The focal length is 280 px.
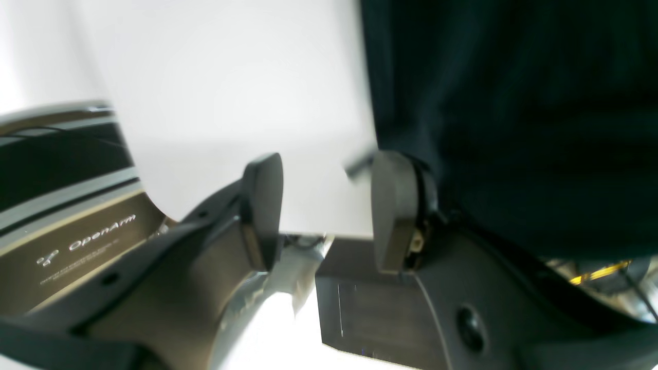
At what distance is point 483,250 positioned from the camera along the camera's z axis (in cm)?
6.8

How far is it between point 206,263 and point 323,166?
0.147 m

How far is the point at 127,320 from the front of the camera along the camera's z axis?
0.053m

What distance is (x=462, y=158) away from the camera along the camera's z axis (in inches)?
7.23

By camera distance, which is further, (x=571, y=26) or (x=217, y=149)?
(x=217, y=149)

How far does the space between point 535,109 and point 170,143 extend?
291mm

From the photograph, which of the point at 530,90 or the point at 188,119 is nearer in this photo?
the point at 530,90

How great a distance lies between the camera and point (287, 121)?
0.212 m

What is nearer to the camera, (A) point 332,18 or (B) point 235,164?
(A) point 332,18

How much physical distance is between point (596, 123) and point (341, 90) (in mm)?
149

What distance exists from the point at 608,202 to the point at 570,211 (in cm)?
2.0

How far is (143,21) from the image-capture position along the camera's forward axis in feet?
0.740

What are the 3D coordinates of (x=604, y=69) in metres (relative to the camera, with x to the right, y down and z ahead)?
(0.141, -0.062, 0.143)

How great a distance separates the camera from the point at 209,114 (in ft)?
0.773

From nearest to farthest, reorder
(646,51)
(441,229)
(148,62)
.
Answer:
(441,229) < (646,51) < (148,62)

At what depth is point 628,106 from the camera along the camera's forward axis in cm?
14.6

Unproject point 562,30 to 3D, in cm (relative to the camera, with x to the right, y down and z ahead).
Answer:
(11.8, -8.2, 14.3)

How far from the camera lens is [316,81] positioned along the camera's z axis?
193mm

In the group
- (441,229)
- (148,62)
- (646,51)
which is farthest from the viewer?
(148,62)

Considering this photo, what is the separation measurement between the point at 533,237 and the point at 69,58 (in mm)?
443

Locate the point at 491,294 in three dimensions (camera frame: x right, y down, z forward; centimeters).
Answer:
(3.7, 2.5, 6.5)

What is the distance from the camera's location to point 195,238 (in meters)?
0.072

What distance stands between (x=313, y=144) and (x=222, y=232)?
0.140 m
